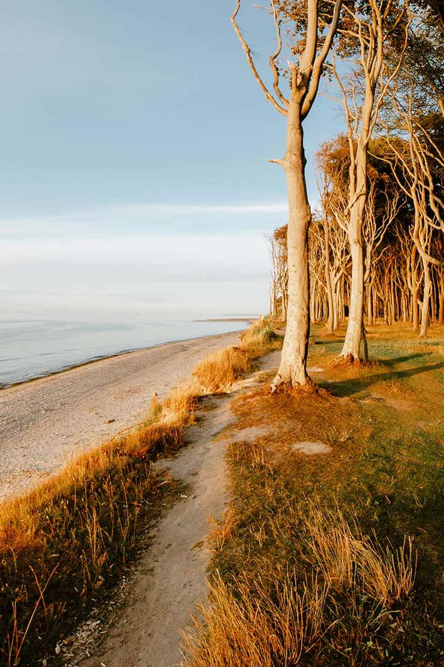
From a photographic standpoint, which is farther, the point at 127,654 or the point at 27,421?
the point at 27,421

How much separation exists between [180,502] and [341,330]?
111 ft

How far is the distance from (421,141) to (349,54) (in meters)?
9.00

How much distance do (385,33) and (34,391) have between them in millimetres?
22297

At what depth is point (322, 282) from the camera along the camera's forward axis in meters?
53.9

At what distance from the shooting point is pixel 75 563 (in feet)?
22.3

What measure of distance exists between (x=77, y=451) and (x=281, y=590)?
342 inches

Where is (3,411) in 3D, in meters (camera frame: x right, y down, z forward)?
(-9.10, 3.08, 19.54)

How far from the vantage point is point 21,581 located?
6306mm

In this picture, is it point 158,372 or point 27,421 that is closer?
point 27,421

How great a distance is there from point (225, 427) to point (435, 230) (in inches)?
1465

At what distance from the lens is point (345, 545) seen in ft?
18.6

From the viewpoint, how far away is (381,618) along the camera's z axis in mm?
4941

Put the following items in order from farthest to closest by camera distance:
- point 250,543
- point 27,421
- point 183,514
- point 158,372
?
point 158,372
point 27,421
point 183,514
point 250,543

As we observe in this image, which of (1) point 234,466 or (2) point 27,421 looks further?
(2) point 27,421

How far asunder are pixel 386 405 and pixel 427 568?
24.8ft

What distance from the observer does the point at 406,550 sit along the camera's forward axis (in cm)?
628

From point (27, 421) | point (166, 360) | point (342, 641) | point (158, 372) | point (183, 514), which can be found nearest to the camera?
point (342, 641)

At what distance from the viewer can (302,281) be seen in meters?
13.1

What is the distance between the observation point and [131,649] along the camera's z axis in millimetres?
5384

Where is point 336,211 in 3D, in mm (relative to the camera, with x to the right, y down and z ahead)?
(6001, -6631, 24804)

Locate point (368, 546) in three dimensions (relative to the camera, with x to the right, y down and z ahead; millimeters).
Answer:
(1585, 2271, 6066)

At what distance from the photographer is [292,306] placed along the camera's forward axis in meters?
12.9
